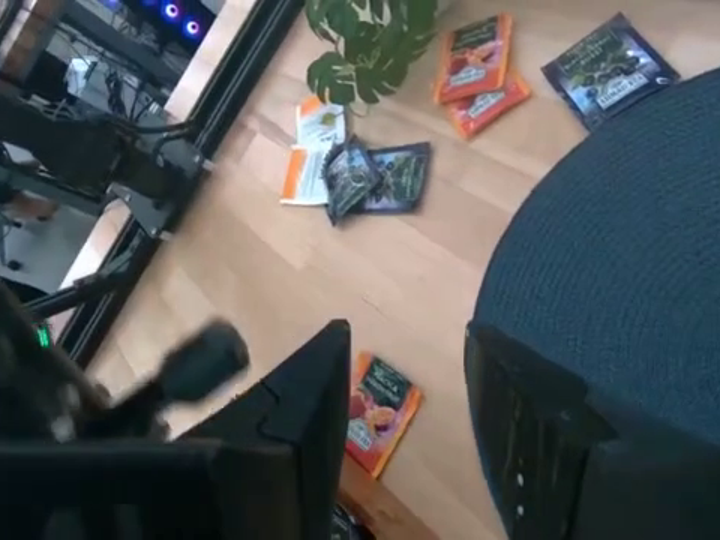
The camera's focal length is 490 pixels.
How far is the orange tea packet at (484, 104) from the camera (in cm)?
38.1
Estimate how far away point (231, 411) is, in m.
0.066
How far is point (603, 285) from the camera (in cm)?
31.4
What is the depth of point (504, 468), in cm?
8.6
